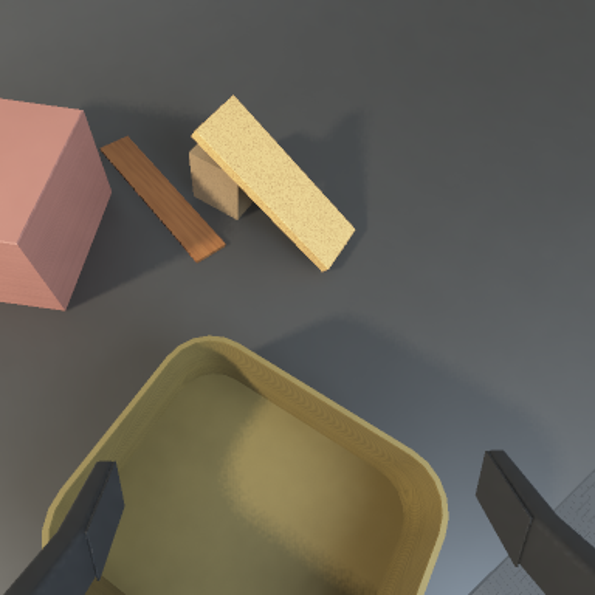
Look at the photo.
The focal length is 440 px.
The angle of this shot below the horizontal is 60°.
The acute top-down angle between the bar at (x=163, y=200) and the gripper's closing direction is 52°.
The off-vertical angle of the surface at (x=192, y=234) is 90°.
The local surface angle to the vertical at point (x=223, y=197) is 0°.
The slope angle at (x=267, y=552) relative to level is 0°.
